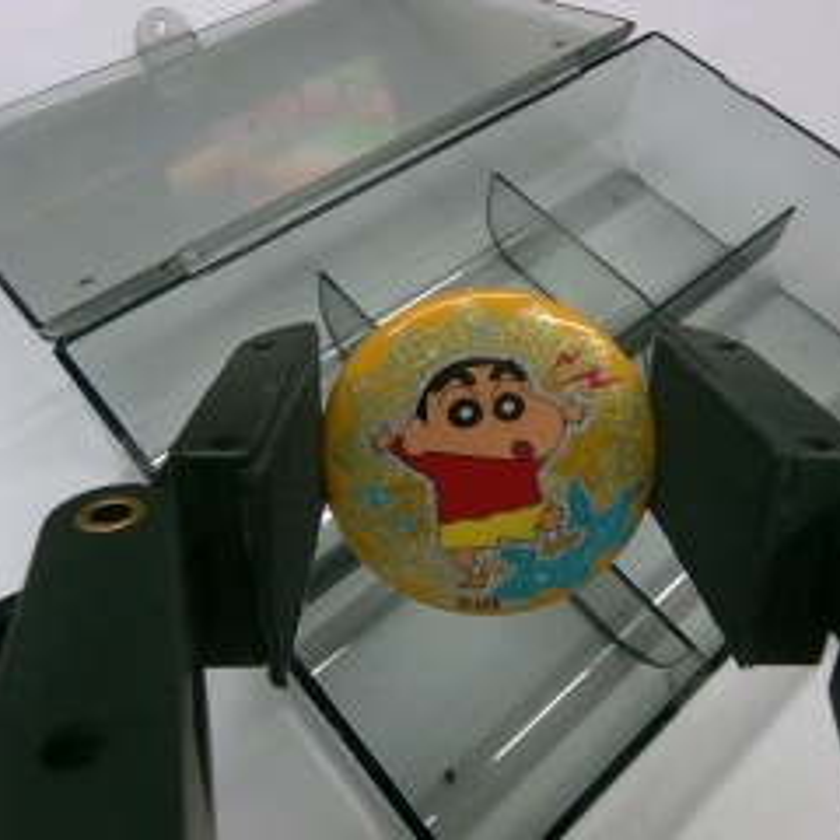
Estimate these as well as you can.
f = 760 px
> how wide would u say the round gold cartoon badge is
0.039 meters
> Which is at a greater distance from the camera, the lid at (134, 173) or the round gold cartoon badge?
the lid
